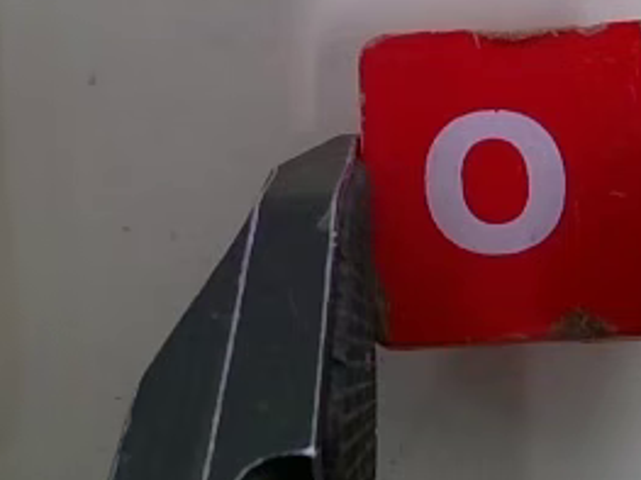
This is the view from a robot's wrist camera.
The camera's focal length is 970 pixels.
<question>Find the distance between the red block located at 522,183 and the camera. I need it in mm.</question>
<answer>97 mm</answer>
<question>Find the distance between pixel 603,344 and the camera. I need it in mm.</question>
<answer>96 mm</answer>
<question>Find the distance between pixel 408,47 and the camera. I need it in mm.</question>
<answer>101 mm</answer>
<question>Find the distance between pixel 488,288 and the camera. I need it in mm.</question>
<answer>97 mm</answer>
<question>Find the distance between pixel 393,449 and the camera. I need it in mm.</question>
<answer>97 mm</answer>
